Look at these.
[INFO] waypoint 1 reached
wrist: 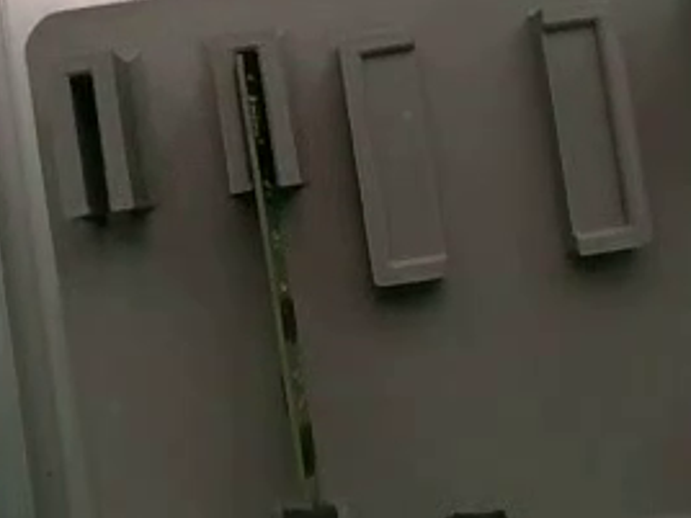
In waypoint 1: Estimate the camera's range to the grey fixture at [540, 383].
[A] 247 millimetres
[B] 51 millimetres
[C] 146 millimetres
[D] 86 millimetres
[A]
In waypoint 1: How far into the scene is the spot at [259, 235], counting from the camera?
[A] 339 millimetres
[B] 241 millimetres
[B]
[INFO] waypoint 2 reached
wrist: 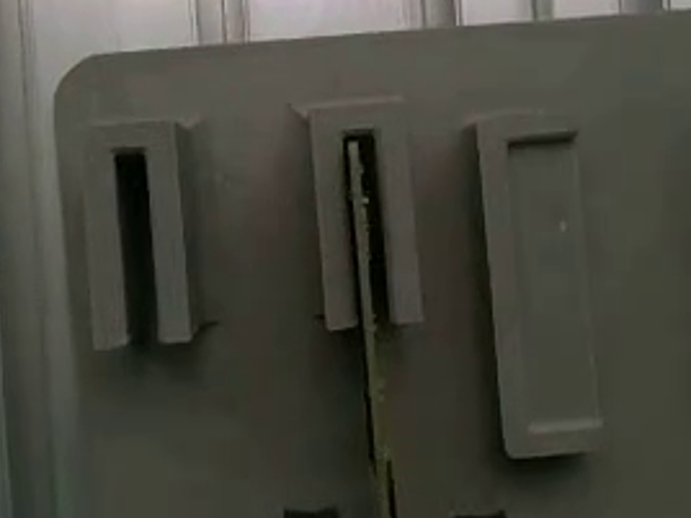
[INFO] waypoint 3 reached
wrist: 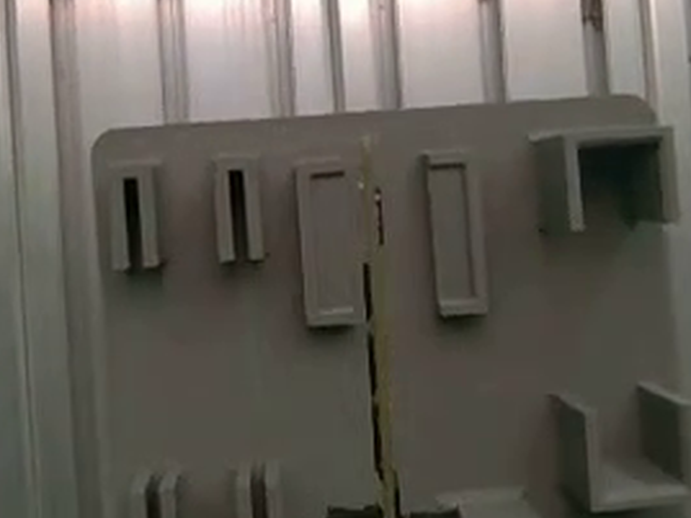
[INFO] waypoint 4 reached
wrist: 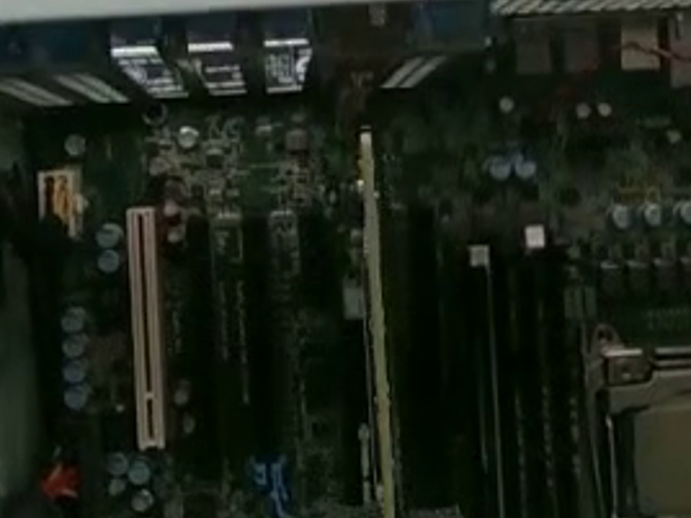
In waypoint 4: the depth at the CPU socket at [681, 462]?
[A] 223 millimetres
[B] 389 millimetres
[B]
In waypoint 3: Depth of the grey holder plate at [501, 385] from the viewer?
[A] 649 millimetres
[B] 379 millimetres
[B]
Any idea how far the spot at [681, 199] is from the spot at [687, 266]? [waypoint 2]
12 millimetres
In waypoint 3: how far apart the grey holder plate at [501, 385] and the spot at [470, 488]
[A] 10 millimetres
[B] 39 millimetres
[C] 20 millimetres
[B]
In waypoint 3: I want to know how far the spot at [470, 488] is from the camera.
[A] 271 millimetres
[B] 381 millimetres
[B]
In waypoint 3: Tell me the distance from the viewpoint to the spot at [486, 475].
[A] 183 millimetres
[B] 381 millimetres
[B]
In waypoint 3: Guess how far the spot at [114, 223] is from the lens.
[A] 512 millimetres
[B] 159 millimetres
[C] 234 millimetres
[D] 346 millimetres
[D]
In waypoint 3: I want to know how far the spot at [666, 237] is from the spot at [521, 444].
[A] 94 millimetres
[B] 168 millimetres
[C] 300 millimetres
[A]
